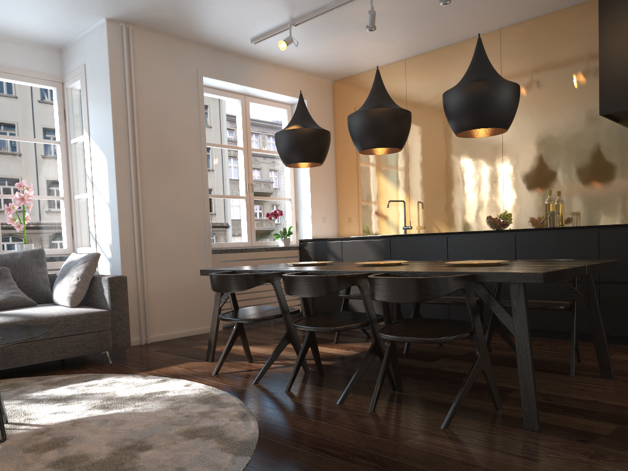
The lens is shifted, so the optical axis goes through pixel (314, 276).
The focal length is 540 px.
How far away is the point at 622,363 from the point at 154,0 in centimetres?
429

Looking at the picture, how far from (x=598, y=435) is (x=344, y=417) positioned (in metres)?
1.09

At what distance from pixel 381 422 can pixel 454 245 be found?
8.81 feet

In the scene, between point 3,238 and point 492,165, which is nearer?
point 492,165

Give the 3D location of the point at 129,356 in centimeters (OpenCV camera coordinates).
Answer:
(-146, 64, 429)

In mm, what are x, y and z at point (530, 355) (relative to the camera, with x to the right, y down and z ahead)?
(941, 344, 2360)

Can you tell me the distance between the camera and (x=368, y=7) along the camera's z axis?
14.9 ft

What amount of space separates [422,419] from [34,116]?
55159 mm

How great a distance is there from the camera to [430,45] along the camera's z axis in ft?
18.0

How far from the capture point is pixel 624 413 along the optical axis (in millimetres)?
2494

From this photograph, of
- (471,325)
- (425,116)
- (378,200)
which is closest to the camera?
(471,325)

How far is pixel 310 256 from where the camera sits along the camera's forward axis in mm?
6082

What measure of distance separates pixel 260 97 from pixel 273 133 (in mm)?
57331

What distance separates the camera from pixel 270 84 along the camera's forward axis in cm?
589

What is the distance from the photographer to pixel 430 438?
2.28 m

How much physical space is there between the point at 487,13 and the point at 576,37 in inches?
30.8

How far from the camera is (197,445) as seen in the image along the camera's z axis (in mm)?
2276

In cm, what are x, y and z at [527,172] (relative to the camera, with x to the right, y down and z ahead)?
(198, -97, 503)

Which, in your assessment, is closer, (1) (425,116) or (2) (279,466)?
(2) (279,466)

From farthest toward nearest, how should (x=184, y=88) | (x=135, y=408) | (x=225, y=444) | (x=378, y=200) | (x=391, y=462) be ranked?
(x=378, y=200), (x=184, y=88), (x=135, y=408), (x=225, y=444), (x=391, y=462)

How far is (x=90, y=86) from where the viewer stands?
4.85m

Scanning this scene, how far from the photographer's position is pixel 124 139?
469cm

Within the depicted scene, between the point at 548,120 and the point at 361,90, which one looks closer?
the point at 548,120
